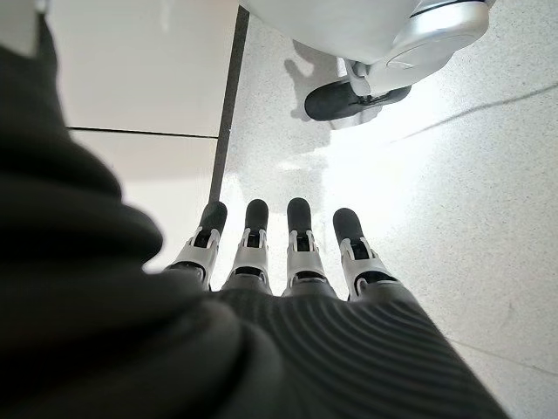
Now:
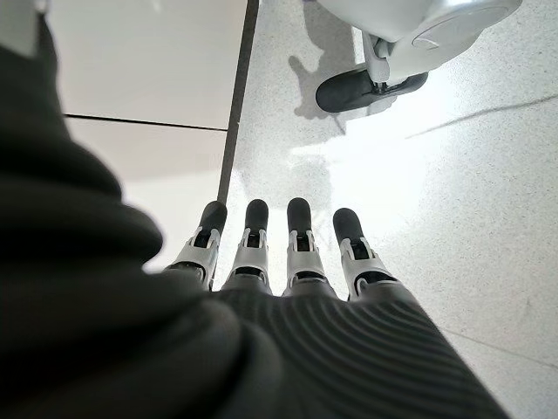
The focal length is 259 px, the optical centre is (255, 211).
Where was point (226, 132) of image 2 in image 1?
[216, 139]
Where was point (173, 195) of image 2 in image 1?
[163, 201]
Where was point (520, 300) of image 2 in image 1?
[503, 303]
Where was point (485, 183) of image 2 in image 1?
[467, 190]
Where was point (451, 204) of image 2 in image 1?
[435, 210]
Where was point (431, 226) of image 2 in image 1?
[416, 231]
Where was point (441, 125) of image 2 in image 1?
[425, 134]
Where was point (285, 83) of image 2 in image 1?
[275, 91]
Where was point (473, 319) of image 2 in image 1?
[458, 321]
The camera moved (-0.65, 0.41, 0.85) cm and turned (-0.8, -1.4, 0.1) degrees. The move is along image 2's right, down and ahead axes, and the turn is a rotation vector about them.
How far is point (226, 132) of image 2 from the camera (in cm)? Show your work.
Same point in image 1: (216, 139)
Lens distortion: small
With the camera's turn undone = (216, 139) rotated by (0.8, 1.4, -0.1) degrees = (222, 135)
Shift in x = 222 − 226 = -4 px, too small to triangulate
Depth ≈ 50.6 cm
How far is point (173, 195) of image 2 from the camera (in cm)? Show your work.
Same point in image 1: (163, 201)
Lens distortion: small
With the camera's turn undone = (163, 201) rotated by (0.8, 1.4, -0.1) degrees = (170, 198)
Shift in x = 170 − 173 = -3 px, too small to triangulate
Depth ≈ 40.2 cm
